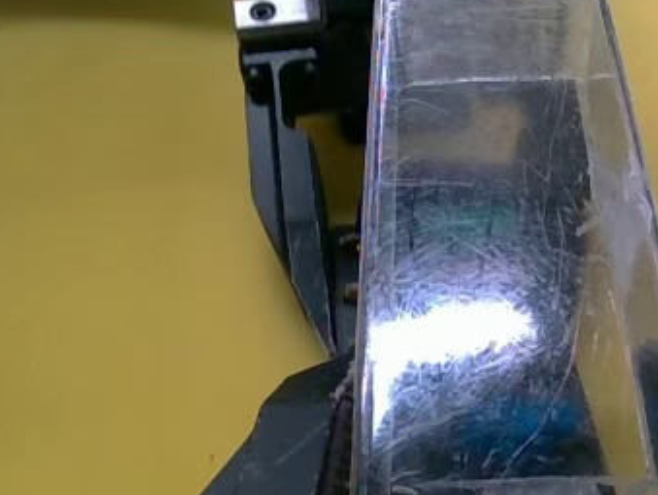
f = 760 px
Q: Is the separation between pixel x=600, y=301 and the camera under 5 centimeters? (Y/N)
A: N
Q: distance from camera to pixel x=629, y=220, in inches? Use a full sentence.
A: Pixel x=629, y=220 sits 3.6 inches from the camera.
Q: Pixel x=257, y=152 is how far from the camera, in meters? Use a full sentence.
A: The camera sees pixel x=257, y=152 at a depth of 0.179 meters.
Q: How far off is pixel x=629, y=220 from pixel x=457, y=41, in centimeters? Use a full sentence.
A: The estimated distance from pixel x=629, y=220 to pixel x=457, y=41 is 4.1 centimeters.
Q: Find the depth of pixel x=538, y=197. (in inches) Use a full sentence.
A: The range from the camera to pixel x=538, y=197 is 3.9 inches.
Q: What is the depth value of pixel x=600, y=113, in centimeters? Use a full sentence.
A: Pixel x=600, y=113 sits 10.5 centimeters from the camera.
